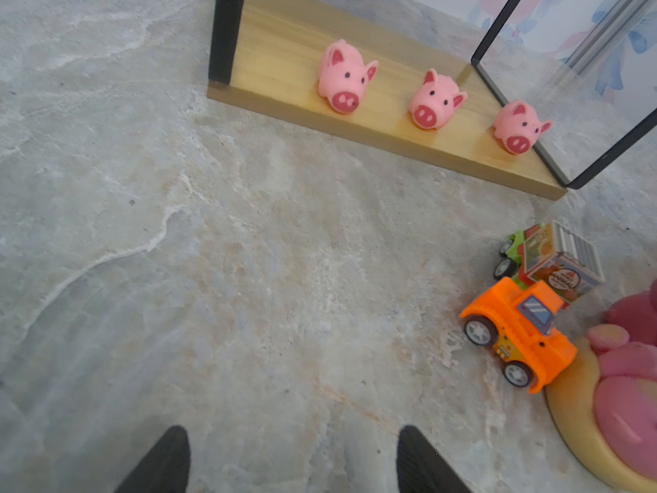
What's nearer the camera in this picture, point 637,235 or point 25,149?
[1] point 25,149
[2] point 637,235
1

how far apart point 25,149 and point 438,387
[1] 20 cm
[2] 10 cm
1

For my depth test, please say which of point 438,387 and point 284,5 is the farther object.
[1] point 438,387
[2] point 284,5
2

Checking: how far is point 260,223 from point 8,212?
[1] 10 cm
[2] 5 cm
1

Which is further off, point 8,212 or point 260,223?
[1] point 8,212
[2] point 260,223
2

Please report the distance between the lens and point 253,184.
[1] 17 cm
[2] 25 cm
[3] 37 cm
1

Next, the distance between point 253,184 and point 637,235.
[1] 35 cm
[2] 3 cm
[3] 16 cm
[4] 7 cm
1

